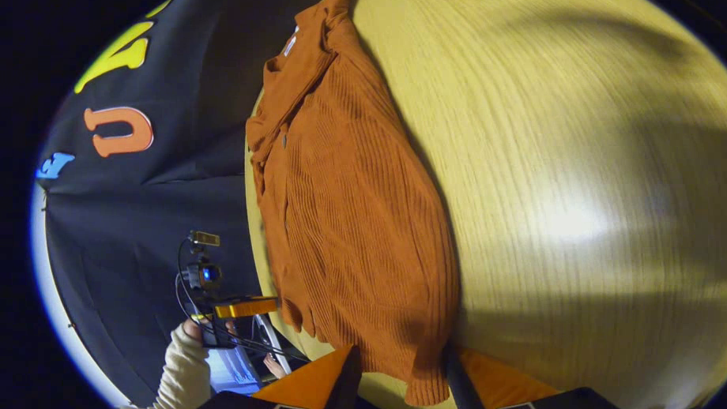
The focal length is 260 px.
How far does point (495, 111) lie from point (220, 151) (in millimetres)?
1019

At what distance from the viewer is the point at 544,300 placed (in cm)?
8.8

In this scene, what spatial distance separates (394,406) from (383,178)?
0.827ft

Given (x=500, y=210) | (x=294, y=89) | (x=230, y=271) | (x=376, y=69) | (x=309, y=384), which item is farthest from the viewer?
(x=230, y=271)

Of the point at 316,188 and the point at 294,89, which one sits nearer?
the point at 316,188

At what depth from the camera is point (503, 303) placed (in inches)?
4.17

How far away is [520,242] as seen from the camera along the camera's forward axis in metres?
0.102

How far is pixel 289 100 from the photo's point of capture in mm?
315

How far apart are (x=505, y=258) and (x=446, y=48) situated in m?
0.151

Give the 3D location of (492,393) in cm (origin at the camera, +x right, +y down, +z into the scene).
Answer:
(4.5, 8.0, 6.0)

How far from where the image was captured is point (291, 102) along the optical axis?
308 millimetres

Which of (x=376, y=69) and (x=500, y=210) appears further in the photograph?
(x=376, y=69)

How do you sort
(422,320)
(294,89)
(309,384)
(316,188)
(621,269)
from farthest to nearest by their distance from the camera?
(294,89), (316,188), (422,320), (309,384), (621,269)

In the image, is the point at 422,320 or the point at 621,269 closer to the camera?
the point at 621,269

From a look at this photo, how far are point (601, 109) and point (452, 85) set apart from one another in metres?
0.086

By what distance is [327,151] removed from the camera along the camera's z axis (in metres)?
0.226

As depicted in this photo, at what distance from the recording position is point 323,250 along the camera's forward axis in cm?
23.5

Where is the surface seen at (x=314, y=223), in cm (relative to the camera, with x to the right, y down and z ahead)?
(-4.8, 2.0, 24.0)

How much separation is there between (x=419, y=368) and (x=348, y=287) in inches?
3.81

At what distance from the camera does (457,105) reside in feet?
0.422

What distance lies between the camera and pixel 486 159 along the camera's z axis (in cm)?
11.7

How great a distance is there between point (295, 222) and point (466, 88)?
21.9 cm

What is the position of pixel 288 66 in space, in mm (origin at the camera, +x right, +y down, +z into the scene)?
(-128, -250, 339)
